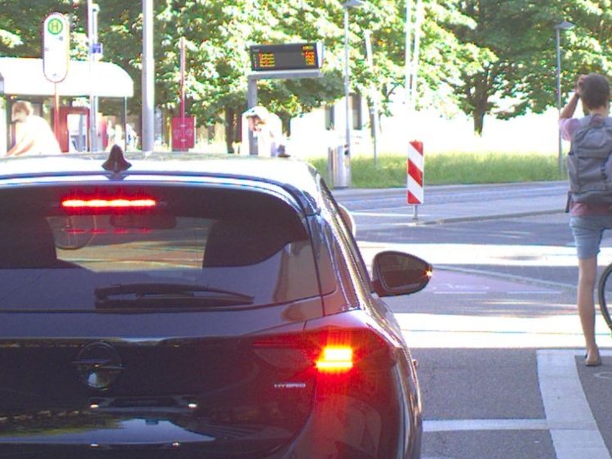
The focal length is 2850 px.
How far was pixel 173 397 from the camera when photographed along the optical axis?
7264mm

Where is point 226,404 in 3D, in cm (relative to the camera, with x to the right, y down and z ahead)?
(-20, 44, 727)

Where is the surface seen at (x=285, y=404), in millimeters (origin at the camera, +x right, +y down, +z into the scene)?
(-53, 448, 7345)

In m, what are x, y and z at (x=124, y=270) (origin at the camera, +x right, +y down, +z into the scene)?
(-0.49, 0.11, 7.67)

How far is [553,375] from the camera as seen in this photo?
17.6 metres

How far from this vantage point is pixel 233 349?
7.29 meters

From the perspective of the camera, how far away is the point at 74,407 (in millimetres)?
7240

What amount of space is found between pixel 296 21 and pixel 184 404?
7137 cm

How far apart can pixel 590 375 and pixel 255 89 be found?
58982 mm

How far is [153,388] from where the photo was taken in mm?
7282

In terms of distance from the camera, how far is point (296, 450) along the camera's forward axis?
729cm

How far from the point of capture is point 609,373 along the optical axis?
58.2ft

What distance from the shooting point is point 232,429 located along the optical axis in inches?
286

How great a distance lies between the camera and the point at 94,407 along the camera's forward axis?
7224 mm
